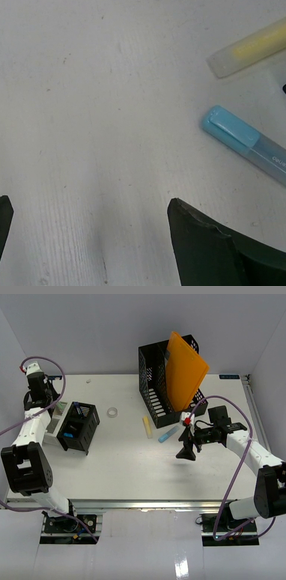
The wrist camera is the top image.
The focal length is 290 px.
**What's the lateral misalignment of the blue highlighter at x=269, y=166 relative to the jaws, in centimetres? Answer in a sentence.**
Compared with the fingertips, the blue highlighter at x=269, y=166 sits off to the side by 14.1 centimetres right.

**Checking alignment with the yellow highlighter at x=277, y=33: does the arm go left or right? Answer in a sentence.**
Measured against the claw, the yellow highlighter at x=277, y=33 lies right.

**What's the forward offset of the yellow highlighter at x=277, y=33 from the fingertips along the tool axis, in centimetres? Answer in a sentence.**
Ignoring sideways offset, the yellow highlighter at x=277, y=33 is ahead of the fingertips along the tool axis by 16.4 centimetres.

**What is the remaining forward travel for the fingers to reach the blue highlighter at x=269, y=166, in centimetres? Answer in a sentence.**
The fingertips would come level with the blue highlighter at x=269, y=166 after a forward move of 7.0 centimetres.

